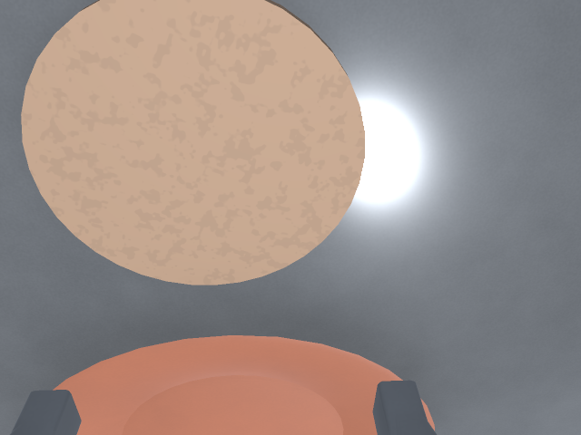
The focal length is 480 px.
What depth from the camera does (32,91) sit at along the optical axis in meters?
0.122

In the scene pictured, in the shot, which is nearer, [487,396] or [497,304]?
[497,304]

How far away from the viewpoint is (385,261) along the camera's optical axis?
170 mm

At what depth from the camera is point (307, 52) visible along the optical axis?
0.397 feet

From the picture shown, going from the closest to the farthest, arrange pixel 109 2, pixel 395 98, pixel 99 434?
1. pixel 109 2
2. pixel 395 98
3. pixel 99 434

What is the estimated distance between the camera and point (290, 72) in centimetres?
12.4

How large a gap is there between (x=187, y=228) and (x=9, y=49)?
0.067 metres

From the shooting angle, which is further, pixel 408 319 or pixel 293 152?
pixel 408 319

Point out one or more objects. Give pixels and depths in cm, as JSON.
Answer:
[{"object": "coaster", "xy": [193, 136], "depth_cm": 13.2}]

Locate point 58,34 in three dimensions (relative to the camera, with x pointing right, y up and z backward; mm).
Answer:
(-55, 44, -114)

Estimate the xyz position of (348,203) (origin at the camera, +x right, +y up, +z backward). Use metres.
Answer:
(0.018, 0.004, -0.149)

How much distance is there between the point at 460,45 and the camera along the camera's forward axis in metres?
0.127

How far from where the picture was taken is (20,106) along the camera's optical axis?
12.8cm

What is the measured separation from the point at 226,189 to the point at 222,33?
0.045m

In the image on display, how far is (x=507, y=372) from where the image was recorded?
214 mm

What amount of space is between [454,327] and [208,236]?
0.356 feet

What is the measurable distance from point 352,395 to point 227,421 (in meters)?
0.059

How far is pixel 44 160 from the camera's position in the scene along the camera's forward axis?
0.133 m
